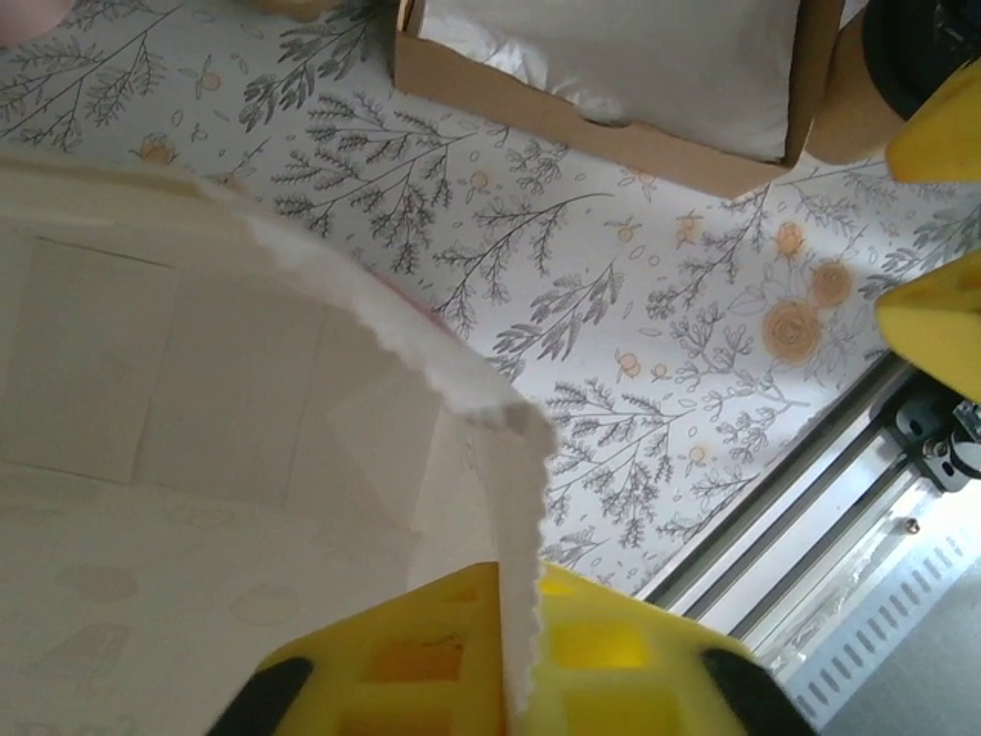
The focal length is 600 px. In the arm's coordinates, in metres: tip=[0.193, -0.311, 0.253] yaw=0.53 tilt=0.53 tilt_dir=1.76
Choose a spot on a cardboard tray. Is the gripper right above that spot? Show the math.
Cardboard tray: pixel (431, 69)
Going straight down, the gripper lands at: (421, 454)
Offset right in the image ≈ 0.005 m
Offset up in the image ≈ 0.193 m
Image right, in the arm's axes = (cos(yaw), sin(yaw)) = (cos(0.53), sin(0.53)) = (0.863, 0.506)
Image up, in the arm's axes = (-sin(yaw), cos(yaw)) = (-0.506, 0.863)
Move = offset right × image right + offset up × image up = 0.005 × (0.863, 0.506) + 0.193 × (-0.506, 0.863) = (-0.093, 0.169) m
Goal = tip + move = (0.193, -0.311) + (-0.093, 0.169) = (0.100, -0.142) m
Distance to move = √((-0.093)² + 0.169²) = 0.193 m
Lined up (within 0.02 m)? 0.193 ≥ 0.02, so no
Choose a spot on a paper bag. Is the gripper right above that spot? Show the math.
Paper bag: pixel (250, 445)
Going straight down, the gripper lands at: (421, 454)
Offset right in the image ≈ -0.084 m
Offset up in the image ≈ 0.010 m
Image right, in the arm's axes = (cos(yaw), sin(yaw)) = (cos(0.53), sin(0.53)) = (0.863, 0.506)
Image up, in the arm's axes = (-sin(yaw), cos(yaw)) = (-0.506, 0.863)
Move = offset right × image right + offset up × image up = -0.084 × (0.863, 0.506) + 0.010 × (-0.506, 0.863) = (-0.078, -0.034) m
Goal = tip + move = (0.193, -0.311) + (-0.078, -0.034) = (0.115, -0.345) m
Distance to move = √((-0.078)² + (-0.034)²) = 0.085 m
Lined up (within 0.02 m)? 0.085 ≥ 0.02, so no
